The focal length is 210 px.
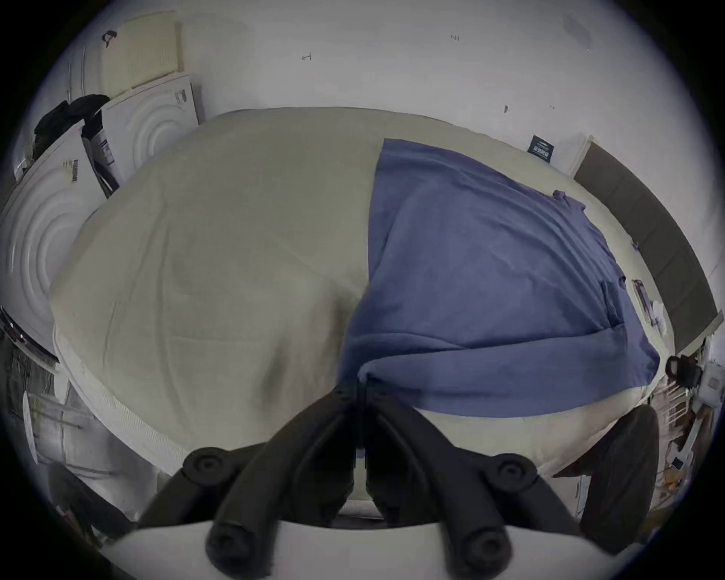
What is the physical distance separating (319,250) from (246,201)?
142 mm

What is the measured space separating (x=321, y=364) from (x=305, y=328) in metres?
0.030

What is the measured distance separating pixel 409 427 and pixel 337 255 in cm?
16.2

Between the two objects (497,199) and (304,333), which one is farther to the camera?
(497,199)

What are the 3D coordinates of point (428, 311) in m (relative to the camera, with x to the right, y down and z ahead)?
(0.058, 0.018, 0.182)

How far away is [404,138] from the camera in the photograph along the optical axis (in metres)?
0.425

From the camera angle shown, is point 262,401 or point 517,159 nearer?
point 262,401

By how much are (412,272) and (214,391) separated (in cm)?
19.9

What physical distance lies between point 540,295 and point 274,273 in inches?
11.38

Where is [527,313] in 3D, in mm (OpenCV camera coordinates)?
(176, 24, 185)

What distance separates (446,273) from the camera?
0.200 m

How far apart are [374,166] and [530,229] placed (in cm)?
25.8

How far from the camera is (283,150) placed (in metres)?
0.336

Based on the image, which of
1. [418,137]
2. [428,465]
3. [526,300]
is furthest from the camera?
[418,137]

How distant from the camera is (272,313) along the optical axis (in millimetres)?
164

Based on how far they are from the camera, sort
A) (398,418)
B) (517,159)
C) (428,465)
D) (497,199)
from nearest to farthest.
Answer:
(428,465) < (398,418) < (497,199) < (517,159)

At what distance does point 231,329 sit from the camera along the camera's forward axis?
152 mm

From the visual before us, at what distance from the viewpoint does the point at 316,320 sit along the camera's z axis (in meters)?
0.166

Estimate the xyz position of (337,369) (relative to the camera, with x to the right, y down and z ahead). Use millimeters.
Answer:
(-19, 59, 153)

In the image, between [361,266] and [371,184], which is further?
[371,184]

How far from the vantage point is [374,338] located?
163mm

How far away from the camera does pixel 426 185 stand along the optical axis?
0.263 meters

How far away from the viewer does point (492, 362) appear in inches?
6.26
